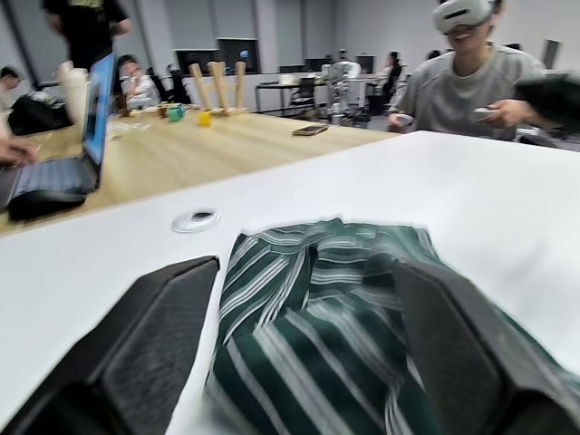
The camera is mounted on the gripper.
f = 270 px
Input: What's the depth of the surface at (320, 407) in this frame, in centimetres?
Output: 12.8 centimetres
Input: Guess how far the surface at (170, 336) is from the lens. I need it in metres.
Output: 0.068 metres
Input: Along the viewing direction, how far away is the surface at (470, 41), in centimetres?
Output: 88.9 centimetres
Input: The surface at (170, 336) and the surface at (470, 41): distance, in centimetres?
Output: 121.0 centimetres
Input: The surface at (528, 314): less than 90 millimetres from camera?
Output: no
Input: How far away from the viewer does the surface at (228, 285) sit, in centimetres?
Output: 21.7 centimetres
